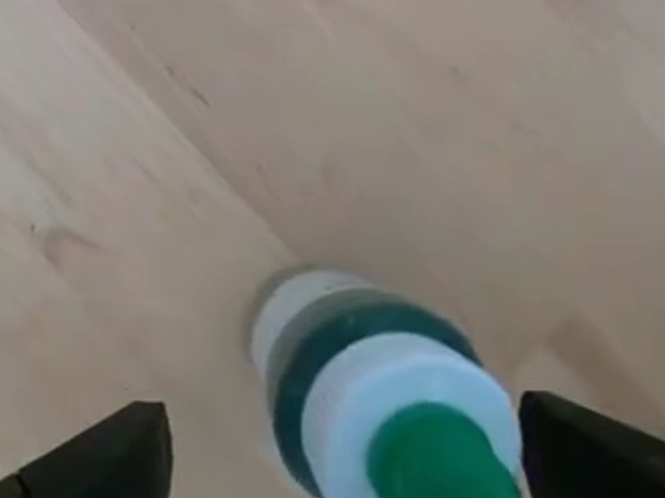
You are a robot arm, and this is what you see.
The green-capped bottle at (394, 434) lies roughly 18 mm from the fingertips.
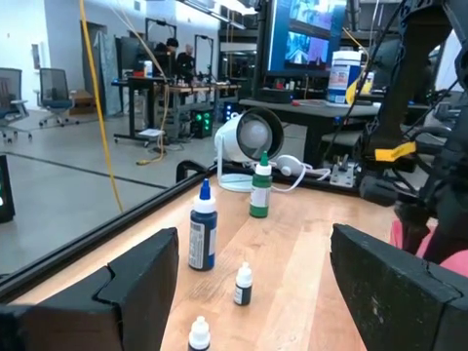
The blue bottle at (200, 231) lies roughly 281 mm from the fingertips.
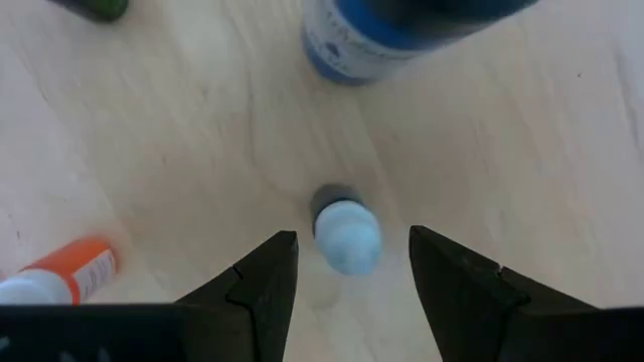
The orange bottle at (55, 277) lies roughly 91 mm from the fingertips.
